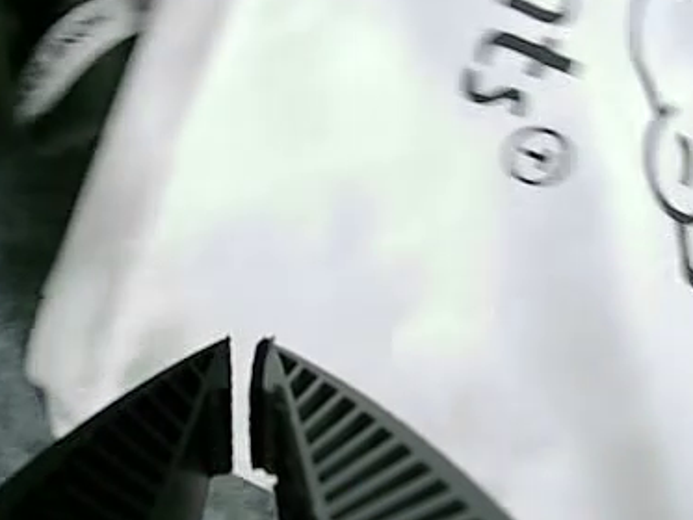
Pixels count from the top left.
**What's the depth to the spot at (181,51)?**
Around 16.6cm.

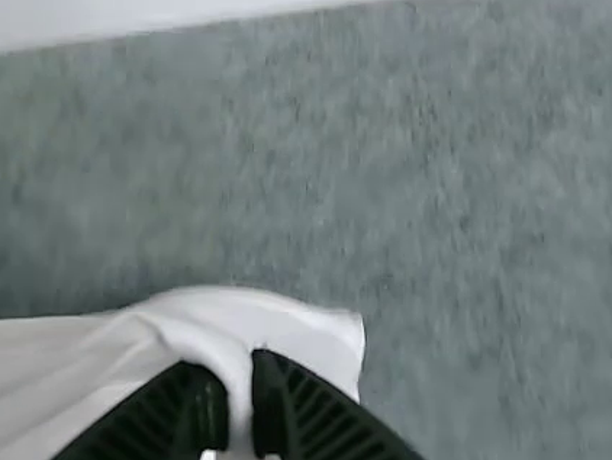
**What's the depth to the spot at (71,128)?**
Around 32.7cm.

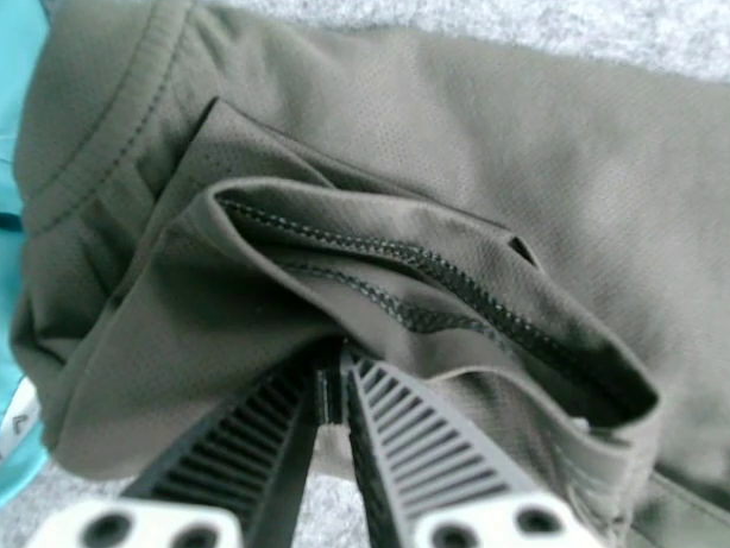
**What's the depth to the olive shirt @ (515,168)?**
Around 14.7cm.

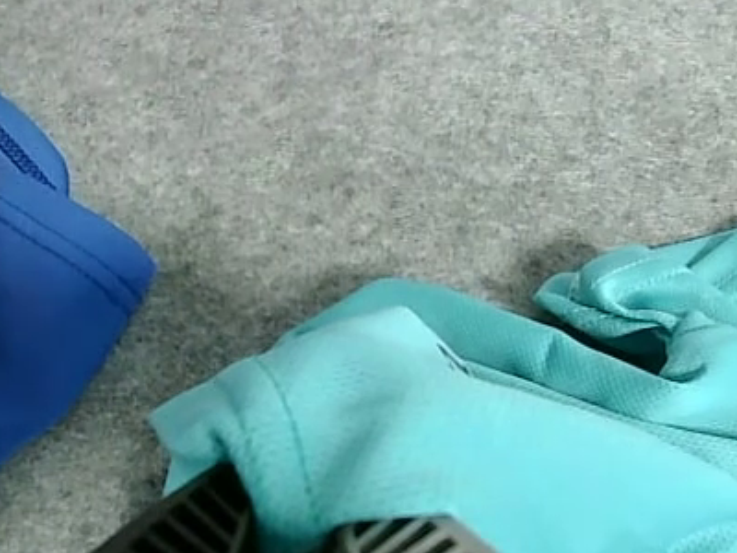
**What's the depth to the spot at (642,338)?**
Around 22.4cm.

